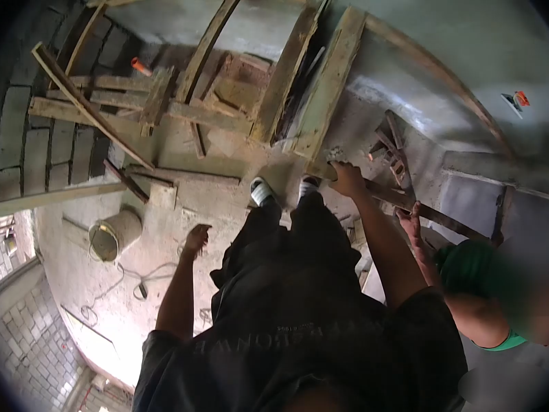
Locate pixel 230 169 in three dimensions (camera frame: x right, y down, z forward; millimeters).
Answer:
(-276, -230, 1287)

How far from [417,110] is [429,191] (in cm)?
66.6

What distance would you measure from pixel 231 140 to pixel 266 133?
77.1 centimetres

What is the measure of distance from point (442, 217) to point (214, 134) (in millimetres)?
1287

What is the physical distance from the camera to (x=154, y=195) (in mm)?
1285

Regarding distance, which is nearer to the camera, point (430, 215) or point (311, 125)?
point (311, 125)

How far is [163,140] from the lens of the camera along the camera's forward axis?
1.196m

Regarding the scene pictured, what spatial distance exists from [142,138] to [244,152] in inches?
28.39

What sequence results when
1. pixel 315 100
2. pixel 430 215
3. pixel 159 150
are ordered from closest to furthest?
pixel 315 100
pixel 430 215
pixel 159 150

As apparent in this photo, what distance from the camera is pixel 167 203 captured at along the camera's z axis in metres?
1.319

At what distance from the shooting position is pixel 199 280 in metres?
1.445

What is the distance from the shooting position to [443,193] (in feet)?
4.109

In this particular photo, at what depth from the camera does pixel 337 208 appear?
1.369m

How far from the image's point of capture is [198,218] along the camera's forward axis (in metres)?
1.369

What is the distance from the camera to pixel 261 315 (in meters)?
0.282

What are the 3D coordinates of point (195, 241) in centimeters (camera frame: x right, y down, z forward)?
(-22.9, 10.2, 57.2)

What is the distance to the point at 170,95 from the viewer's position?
50.2cm

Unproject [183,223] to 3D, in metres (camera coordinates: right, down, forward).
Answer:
(-0.630, 0.119, 1.359)

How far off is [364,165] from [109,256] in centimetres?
181.8

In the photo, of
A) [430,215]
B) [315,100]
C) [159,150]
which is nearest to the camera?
[315,100]

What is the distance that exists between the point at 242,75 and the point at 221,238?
3.570ft
